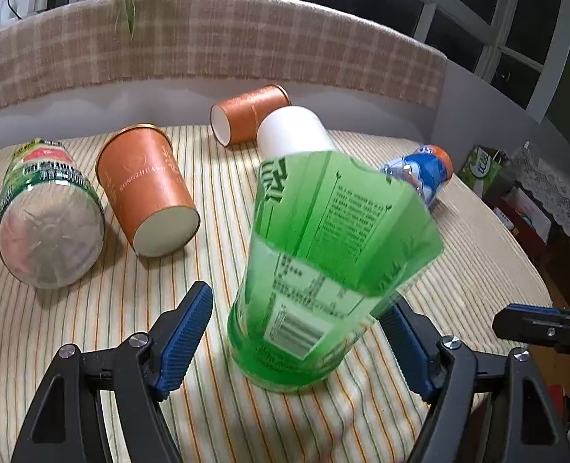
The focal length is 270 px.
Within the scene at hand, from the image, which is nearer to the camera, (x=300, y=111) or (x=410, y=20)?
(x=300, y=111)

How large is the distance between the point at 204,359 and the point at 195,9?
38.2cm

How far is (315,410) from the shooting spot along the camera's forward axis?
0.428 ft

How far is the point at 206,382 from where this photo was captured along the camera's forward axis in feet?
0.43

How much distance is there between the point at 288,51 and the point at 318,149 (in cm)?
23.7

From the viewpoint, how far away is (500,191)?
2.059 ft

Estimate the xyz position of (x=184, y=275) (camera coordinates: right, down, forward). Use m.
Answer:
(-0.070, 0.032, 0.178)

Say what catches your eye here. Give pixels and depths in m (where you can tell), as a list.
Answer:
- smooth orange paper cup [148,190]: 0.152 m
- green cut-bottle cup [317,272]
- ribbed clear jar [49,221]

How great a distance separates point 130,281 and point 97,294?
0.03 metres

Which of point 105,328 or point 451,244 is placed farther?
point 451,244

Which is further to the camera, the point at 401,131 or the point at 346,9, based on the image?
the point at 346,9

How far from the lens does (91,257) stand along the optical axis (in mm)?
149

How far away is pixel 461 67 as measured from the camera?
41.3 centimetres

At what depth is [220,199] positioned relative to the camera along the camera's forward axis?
0.24 meters

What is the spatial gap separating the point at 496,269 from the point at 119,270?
0.39m

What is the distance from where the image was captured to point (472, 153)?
0.64 meters

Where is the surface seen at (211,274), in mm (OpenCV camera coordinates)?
(-52, 31, 183)

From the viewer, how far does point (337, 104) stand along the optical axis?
423 millimetres
